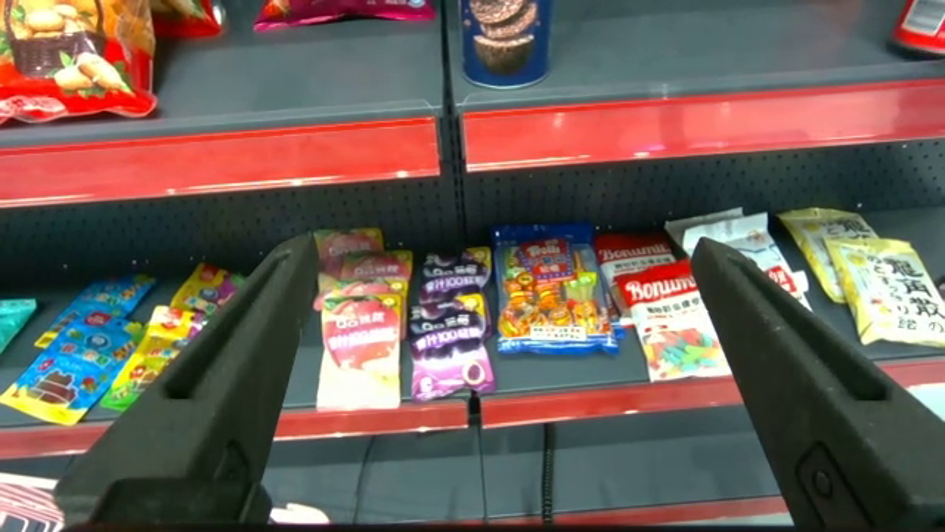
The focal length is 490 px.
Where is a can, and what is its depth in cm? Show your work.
Location: (507, 24)
Endpoints: (462, 44), (548, 44)
Size in the image = 548 - 462 = 86 px
Real size ~ 6.5 cm
Depth = focal length * real size / size in the image = 490 * 6.5 / 86 = 37.0 cm
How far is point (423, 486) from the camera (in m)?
1.00
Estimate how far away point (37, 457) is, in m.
0.78
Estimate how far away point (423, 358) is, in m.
0.69
